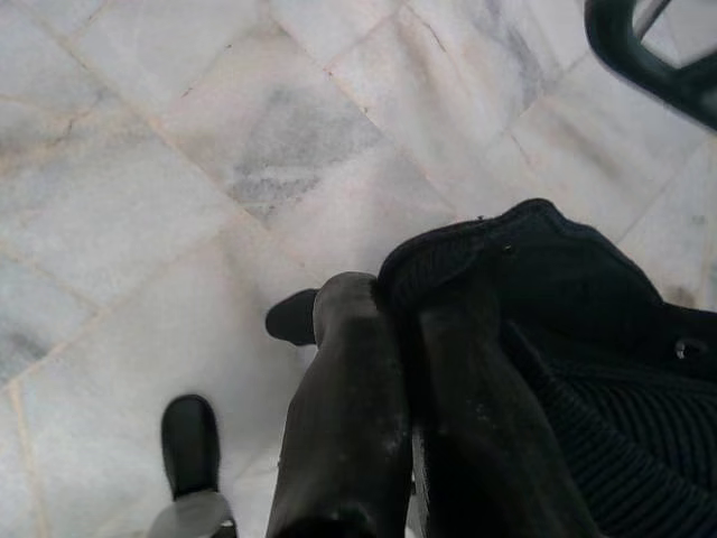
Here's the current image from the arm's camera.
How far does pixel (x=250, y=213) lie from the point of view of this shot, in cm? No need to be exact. About 66cm
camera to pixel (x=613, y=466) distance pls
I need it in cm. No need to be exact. About 8cm
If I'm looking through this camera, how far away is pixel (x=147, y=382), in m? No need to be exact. About 0.59m
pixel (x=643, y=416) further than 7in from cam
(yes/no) No
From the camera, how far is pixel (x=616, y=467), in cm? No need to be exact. About 8cm
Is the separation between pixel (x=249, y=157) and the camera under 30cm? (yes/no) No
